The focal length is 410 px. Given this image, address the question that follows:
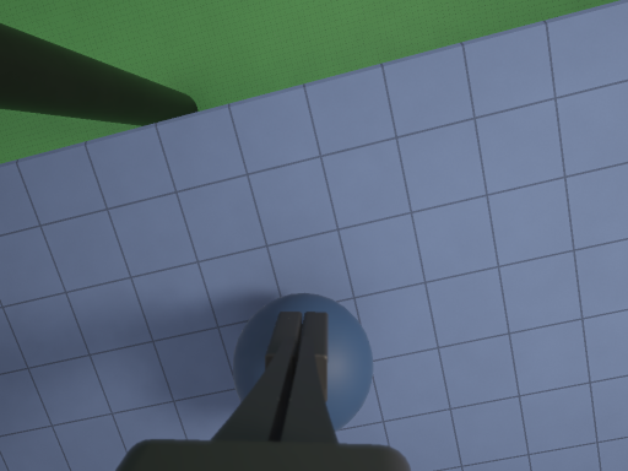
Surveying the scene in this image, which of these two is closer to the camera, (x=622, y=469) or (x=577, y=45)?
(x=577, y=45)

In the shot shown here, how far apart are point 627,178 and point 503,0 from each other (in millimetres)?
915

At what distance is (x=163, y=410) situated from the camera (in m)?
0.243

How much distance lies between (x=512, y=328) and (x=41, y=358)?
0.884ft

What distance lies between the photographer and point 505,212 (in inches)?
8.34

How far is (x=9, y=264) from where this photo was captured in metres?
0.228

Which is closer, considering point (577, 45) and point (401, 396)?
point (577, 45)

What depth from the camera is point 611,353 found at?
22.6 centimetres

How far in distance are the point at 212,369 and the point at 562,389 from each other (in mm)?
199

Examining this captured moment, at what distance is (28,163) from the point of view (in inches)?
8.50

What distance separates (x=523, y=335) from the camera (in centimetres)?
22.5

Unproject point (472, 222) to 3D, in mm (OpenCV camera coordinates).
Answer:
(83, -7, 214)

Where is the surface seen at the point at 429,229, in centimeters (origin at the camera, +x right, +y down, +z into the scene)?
(6.1, -0.3, 21.5)

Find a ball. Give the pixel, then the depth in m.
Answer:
[341,353], 0.171 m

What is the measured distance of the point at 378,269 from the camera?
22.1 centimetres

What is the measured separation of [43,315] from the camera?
0.767 feet

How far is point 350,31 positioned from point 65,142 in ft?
2.459
